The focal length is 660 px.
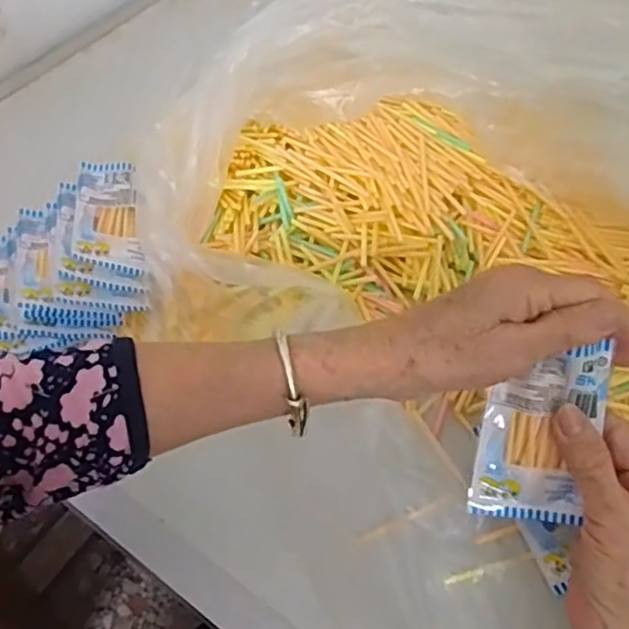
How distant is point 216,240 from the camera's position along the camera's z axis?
47.8cm

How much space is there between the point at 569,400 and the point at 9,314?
0.363 metres

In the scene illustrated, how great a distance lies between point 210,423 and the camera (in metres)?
0.312

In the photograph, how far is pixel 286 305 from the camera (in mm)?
453

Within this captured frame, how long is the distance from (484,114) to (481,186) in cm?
5.6

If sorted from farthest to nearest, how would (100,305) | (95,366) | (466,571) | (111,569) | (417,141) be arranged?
(111,569), (417,141), (100,305), (466,571), (95,366)

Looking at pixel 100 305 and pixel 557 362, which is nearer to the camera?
pixel 557 362

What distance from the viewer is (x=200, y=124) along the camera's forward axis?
462mm

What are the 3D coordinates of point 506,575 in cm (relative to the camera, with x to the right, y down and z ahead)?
(10.8, 14.7, 36.9)

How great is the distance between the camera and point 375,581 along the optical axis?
1.199 feet

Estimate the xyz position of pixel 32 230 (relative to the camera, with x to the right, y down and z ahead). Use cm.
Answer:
(-20.6, -6.2, 47.9)

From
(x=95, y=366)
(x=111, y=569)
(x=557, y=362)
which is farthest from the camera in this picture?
(x=111, y=569)

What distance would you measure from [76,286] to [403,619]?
29.4 centimetres

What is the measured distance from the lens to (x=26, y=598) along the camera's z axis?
855 millimetres

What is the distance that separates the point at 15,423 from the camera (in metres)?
0.286

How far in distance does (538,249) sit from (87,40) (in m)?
0.512

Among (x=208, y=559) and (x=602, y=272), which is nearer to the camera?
(x=208, y=559)

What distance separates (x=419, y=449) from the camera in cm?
41.0

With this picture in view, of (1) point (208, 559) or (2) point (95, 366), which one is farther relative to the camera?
(1) point (208, 559)

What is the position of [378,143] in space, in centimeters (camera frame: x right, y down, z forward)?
(4.9, -13.0, 50.1)

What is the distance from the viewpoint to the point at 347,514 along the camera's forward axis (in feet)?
1.265

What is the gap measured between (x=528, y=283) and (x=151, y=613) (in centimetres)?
74.2

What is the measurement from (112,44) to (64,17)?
51mm
